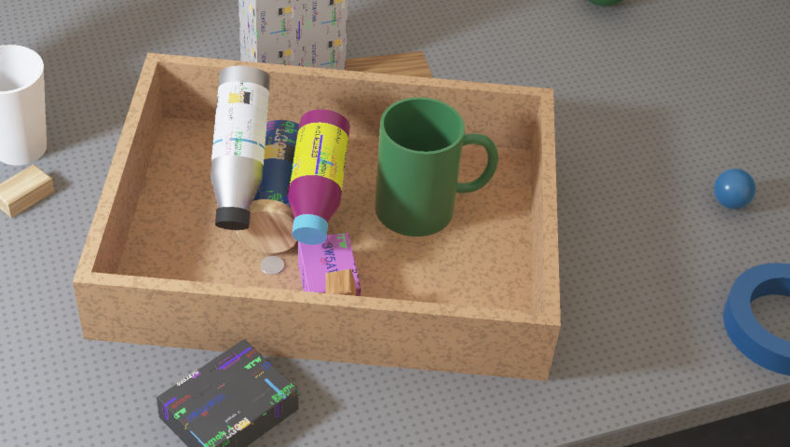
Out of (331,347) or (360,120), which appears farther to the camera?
(360,120)

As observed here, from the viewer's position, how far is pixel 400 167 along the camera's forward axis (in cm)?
112.2

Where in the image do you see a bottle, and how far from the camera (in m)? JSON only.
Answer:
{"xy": [318, 173], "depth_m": 1.098}

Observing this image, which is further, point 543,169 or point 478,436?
point 543,169

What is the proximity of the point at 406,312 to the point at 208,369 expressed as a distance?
16.9 centimetres

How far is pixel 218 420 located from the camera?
3.258ft

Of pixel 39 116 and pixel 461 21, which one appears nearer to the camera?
pixel 39 116

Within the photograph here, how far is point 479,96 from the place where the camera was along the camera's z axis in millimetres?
1227

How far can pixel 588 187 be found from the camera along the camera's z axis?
4.082 feet

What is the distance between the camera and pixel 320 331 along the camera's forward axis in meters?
1.049

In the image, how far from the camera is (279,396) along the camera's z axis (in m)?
1.013

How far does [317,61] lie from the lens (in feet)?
4.280

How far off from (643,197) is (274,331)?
0.410m

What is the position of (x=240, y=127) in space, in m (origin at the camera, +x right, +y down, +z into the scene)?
(-0.135, -0.085, 1.100)

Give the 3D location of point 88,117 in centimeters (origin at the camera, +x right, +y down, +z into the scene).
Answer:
(-31.1, -10.7, 127.2)

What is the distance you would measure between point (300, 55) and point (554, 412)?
18.43 inches

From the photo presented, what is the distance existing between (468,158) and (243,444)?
401 mm

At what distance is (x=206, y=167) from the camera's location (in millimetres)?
1228

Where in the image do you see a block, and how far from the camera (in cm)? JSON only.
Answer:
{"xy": [24, 190], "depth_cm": 116.8}
